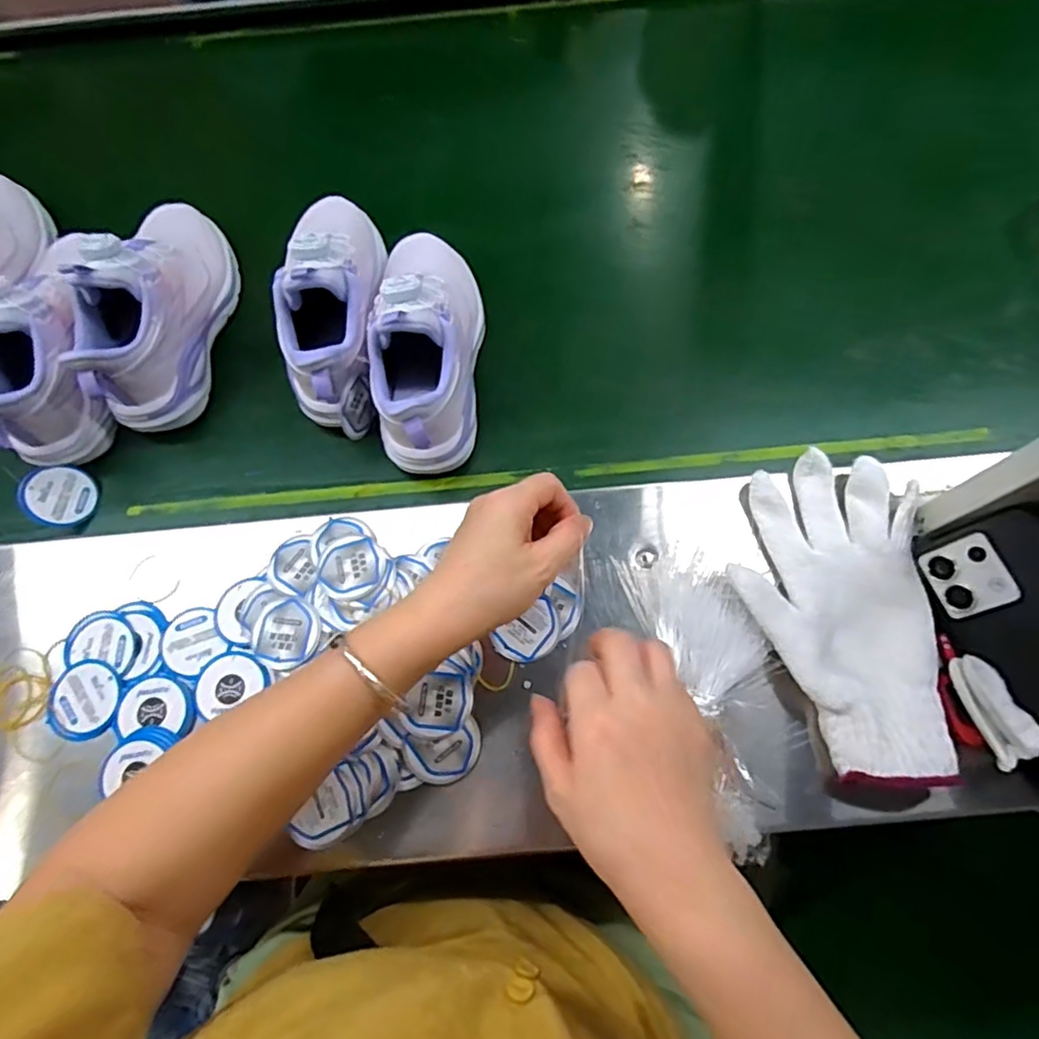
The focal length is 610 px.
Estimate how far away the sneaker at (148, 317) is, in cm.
48.0
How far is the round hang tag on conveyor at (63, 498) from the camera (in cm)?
47.2
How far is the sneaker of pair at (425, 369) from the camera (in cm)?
46.4
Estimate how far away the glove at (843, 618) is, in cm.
40.4
